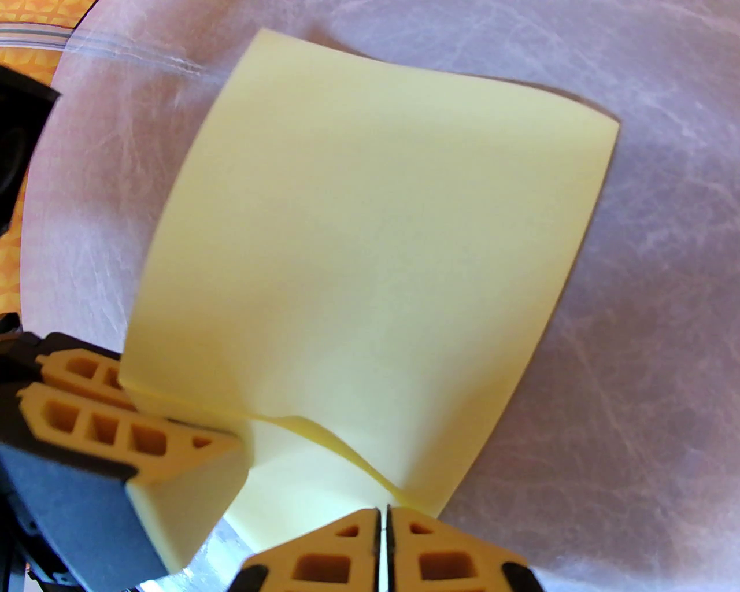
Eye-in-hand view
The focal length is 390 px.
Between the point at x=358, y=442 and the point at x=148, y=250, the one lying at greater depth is the point at x=148, y=250.
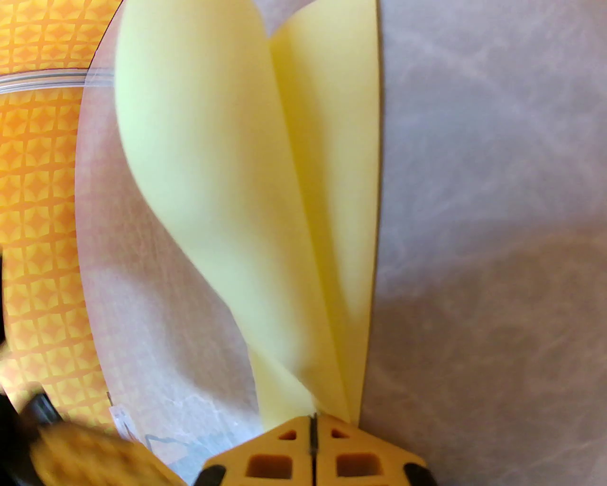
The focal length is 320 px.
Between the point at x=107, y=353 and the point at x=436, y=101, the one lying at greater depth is the point at x=107, y=353.
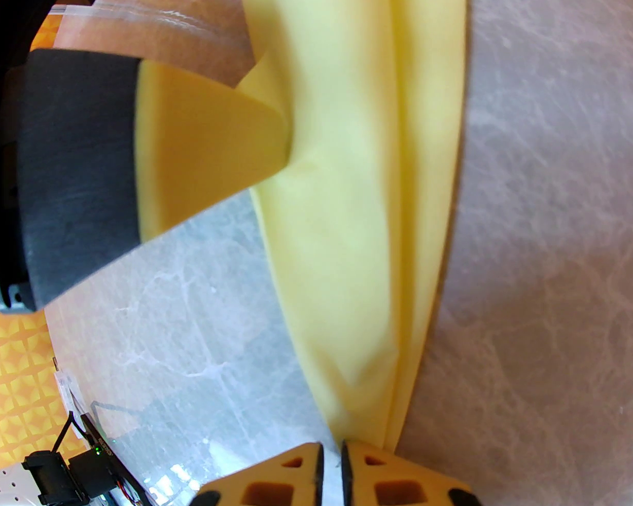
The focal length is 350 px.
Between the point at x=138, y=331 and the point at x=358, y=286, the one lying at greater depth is the point at x=138, y=331.
